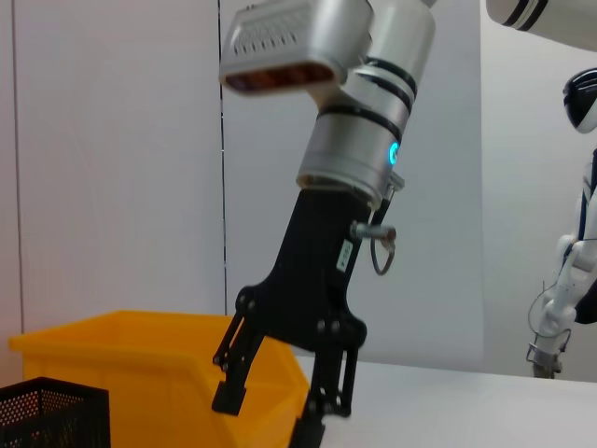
Can you tell how far the point at (x=490, y=264) is from the camera? -> 2243 millimeters
Compute the depth of the point at (x=470, y=43) in camera coordinates. -> 801 millimeters
the depth at the point at (x=550, y=224)? -> 2164 millimeters
please estimate depth for the point at (x=520, y=136) -> 2204 millimeters
Compute the depth of the point at (x=47, y=142) in camera coordinates. -> 596 millimeters
Which is nearer to us in this shot, the point at (x=441, y=45) or the point at (x=209, y=366)? -> The point at (x=209, y=366)
In the actual world, the point at (x=441, y=45) is how far from the point at (x=47, y=142)? -> 542 millimeters
